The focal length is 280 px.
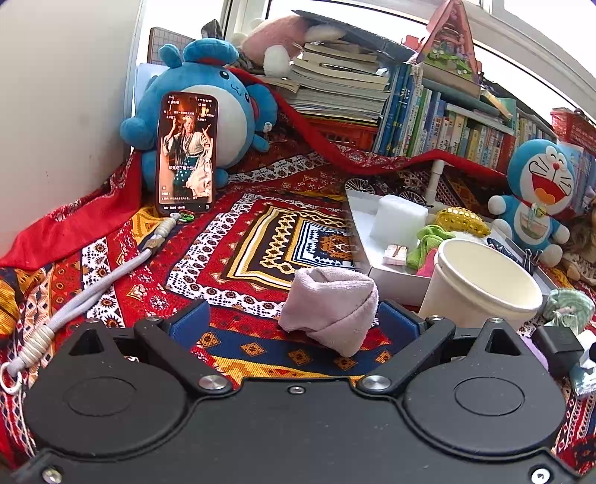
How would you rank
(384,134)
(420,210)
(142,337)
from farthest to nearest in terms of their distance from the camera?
(384,134) → (420,210) → (142,337)

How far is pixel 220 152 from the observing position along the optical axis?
16.09 inches

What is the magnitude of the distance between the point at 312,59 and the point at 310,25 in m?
0.08

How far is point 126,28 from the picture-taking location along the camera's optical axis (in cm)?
24.9

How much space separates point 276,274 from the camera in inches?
10.29

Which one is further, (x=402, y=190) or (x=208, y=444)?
(x=402, y=190)

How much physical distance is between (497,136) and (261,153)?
570 millimetres

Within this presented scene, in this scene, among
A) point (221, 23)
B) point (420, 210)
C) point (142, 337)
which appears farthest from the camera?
point (221, 23)

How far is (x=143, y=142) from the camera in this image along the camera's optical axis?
0.33 meters

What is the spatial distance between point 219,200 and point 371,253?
0.752 feet

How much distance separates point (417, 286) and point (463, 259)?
0.249 feet

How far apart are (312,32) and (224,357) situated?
22.48 inches

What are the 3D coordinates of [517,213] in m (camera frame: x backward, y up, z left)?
(-0.426, 0.043, -0.443)

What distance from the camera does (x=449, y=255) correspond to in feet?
0.51

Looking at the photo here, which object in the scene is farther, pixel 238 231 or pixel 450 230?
pixel 450 230

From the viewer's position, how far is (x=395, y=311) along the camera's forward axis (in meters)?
0.11

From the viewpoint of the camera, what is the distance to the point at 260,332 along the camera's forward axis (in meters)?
0.19

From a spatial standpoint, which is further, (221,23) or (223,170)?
(221,23)

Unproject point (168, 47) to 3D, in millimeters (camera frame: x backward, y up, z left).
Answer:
(-298, 267, 182)

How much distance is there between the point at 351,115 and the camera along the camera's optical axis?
0.48m

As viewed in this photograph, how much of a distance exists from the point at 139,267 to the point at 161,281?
0.03 m

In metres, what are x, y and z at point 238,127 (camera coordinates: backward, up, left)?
(-0.410, 0.168, 0.091)

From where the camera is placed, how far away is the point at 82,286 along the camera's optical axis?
0.18m
